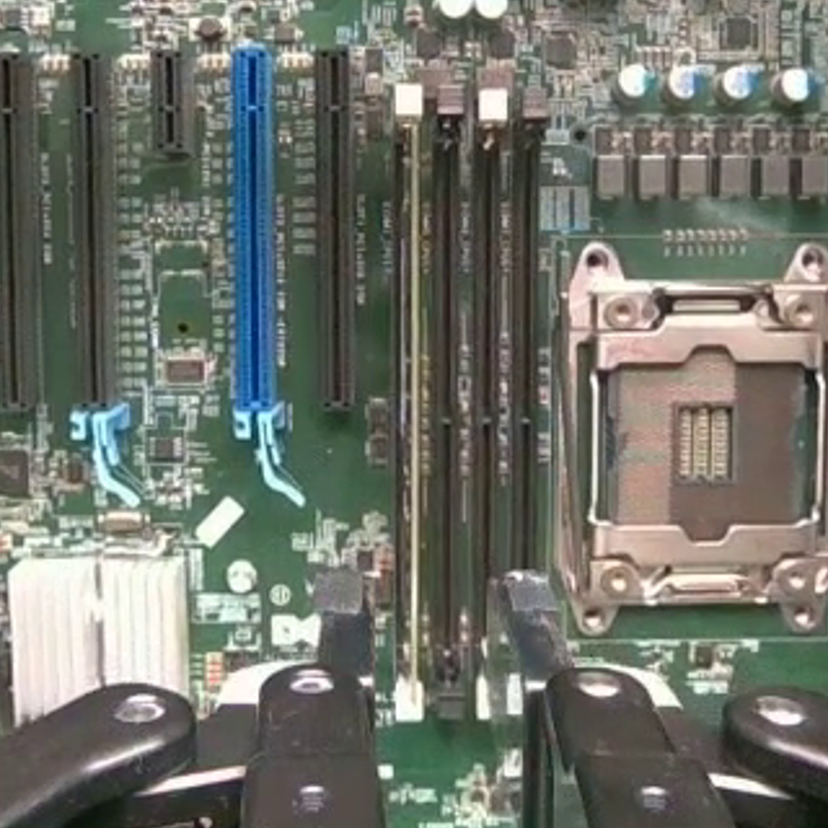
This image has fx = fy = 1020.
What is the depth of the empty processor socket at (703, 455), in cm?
26.8
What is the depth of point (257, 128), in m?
0.256
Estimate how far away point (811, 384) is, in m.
0.267
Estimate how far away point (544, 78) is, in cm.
26.4
